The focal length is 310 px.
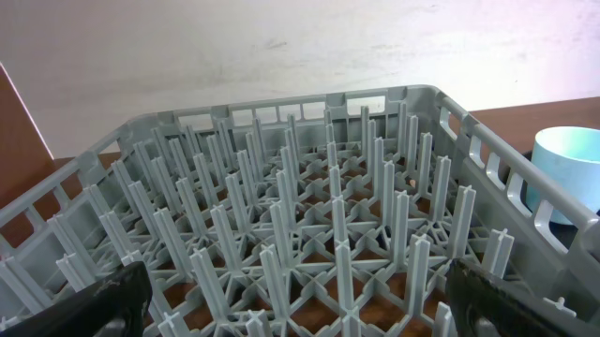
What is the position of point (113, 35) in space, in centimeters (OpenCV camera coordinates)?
(-34.2, -24.5, 54.9)

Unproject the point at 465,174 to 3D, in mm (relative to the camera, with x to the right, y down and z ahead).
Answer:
(192, 6, 355)

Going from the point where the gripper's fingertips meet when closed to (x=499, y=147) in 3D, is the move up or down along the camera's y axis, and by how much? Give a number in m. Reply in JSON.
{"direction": "up", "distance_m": 0.054}

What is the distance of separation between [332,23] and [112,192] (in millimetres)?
449

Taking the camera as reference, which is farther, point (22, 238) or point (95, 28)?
point (95, 28)

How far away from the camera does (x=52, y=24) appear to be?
541 millimetres

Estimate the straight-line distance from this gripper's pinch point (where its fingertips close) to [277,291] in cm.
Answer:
15.7

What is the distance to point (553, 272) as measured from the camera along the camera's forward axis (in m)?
0.223

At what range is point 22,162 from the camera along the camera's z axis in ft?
1.947

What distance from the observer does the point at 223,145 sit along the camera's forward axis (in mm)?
518

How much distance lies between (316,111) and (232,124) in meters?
0.144

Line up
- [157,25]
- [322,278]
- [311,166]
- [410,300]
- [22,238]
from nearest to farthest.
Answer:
1. [410,300]
2. [322,278]
3. [22,238]
4. [311,166]
5. [157,25]

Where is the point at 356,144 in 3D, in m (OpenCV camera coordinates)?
(0.092, -0.041, 0.506)

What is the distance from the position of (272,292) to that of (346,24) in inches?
18.71

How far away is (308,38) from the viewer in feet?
1.802

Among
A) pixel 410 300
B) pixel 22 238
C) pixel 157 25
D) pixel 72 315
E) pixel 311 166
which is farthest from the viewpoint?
pixel 157 25

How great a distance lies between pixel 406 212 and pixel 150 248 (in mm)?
283

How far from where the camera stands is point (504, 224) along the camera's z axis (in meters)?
0.281

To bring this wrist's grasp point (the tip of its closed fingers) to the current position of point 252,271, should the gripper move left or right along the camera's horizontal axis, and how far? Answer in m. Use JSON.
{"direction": "left", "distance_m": 0.047}

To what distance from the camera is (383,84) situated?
23.13 inches

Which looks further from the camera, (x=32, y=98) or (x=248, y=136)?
(x=32, y=98)

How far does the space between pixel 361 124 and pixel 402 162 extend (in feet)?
0.293

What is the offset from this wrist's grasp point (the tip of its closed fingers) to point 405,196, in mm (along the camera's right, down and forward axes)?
(87, -11, 157)

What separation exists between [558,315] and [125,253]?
343 mm

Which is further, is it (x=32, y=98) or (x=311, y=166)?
(x=32, y=98)

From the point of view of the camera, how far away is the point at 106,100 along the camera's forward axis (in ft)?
1.986

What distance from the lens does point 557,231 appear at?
12.13 inches
